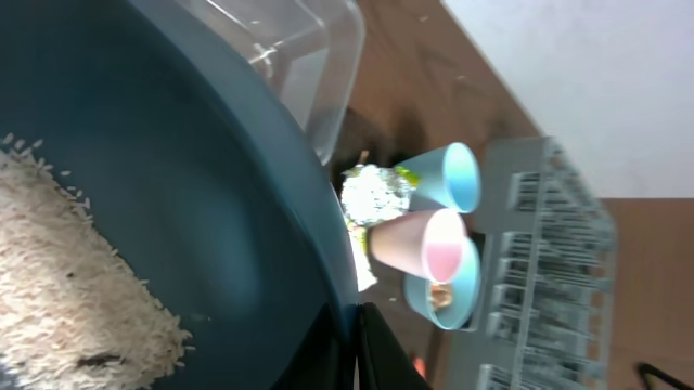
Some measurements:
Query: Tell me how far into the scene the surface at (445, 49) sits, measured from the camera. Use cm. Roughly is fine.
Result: ~52 cm
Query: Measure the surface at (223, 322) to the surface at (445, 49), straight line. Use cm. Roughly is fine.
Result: ~50 cm
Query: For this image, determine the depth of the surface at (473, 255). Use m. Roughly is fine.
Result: ~0.47 m
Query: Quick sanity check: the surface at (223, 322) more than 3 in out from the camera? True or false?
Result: True
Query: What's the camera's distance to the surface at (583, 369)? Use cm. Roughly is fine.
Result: ~75 cm
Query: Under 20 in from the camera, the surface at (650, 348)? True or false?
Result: False
